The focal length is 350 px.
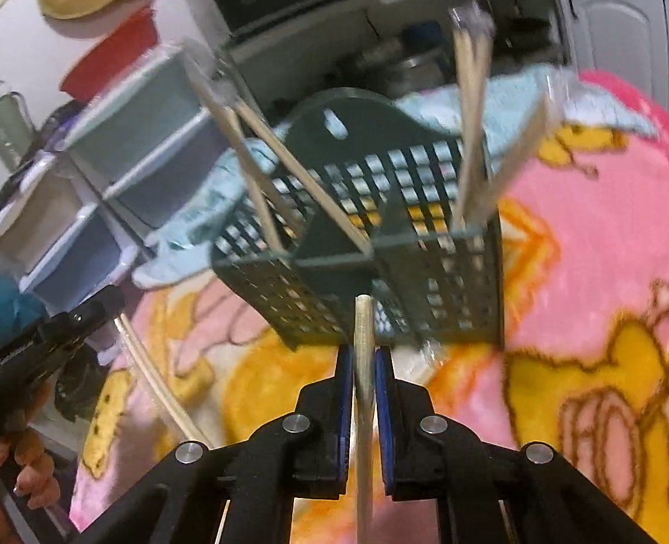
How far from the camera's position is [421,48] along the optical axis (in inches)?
30.88

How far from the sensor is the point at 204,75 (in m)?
0.645

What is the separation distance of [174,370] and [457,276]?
31.1 centimetres

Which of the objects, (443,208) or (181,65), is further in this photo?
(181,65)

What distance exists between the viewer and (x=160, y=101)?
0.591m

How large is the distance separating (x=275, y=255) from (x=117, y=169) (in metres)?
0.665

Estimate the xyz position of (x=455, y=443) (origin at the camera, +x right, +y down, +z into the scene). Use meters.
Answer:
(0.027, 0.040, 0.069)

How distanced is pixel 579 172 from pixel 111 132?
2.628 ft

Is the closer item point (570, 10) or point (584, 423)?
point (584, 423)

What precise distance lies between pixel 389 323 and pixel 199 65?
0.717 meters

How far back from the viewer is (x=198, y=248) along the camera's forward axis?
1.558 ft

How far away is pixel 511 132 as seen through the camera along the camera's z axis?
1.090 ft

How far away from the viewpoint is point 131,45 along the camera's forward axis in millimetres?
517

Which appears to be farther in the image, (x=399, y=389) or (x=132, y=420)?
(x=132, y=420)

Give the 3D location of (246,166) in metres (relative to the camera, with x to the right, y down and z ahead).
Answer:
(-0.065, -0.075, 0.235)

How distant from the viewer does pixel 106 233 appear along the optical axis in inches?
28.47

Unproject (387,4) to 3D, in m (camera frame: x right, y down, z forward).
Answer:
(0.163, -0.947, 0.935)

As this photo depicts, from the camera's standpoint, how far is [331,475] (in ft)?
0.214

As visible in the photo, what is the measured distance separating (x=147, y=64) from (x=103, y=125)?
0.500ft

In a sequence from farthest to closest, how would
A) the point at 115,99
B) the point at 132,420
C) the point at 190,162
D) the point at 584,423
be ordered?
the point at 190,162 → the point at 115,99 → the point at 132,420 → the point at 584,423

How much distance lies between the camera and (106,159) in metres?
0.607

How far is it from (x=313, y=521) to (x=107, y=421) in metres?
0.313

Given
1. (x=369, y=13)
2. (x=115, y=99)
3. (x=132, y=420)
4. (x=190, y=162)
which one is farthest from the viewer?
(x=369, y=13)
